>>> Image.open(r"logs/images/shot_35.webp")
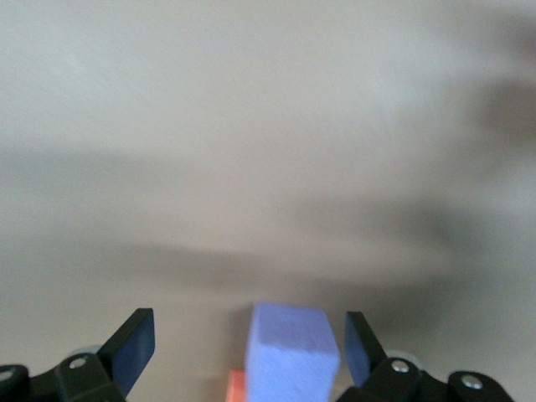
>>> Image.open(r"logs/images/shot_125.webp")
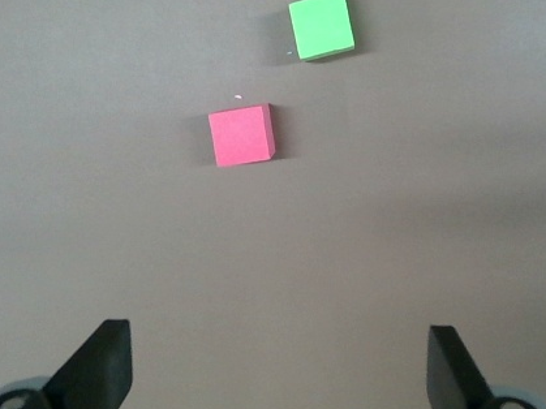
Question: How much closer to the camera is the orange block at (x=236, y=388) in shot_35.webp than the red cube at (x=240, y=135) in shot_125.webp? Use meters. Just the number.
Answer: 0.288

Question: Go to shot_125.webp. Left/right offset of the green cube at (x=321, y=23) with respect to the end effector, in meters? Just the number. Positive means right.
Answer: +0.020

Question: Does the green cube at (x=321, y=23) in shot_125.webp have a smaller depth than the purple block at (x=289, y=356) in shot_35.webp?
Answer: No.

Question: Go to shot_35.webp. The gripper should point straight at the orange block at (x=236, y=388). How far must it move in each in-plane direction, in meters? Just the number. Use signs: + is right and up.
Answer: (-0.019, -0.105)

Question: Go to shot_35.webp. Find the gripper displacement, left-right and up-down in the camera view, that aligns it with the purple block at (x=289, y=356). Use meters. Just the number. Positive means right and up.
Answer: (+0.022, -0.040)

